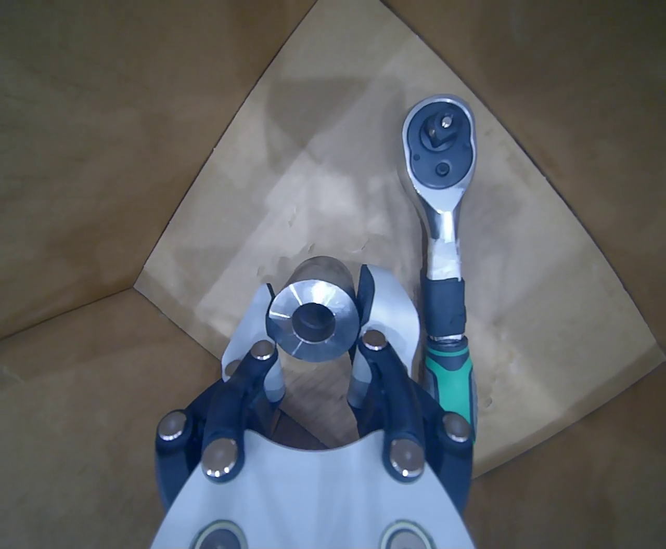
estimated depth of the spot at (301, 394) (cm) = 18
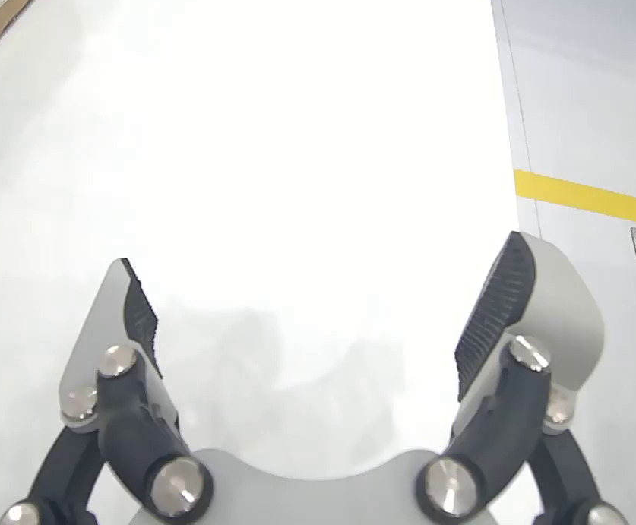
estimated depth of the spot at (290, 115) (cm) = 25
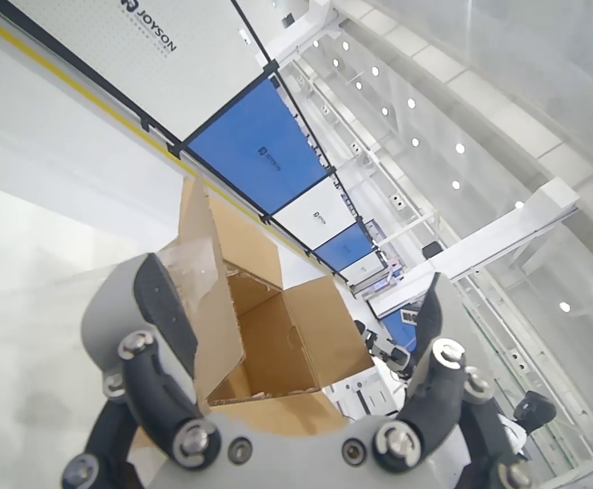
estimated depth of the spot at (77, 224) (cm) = 44
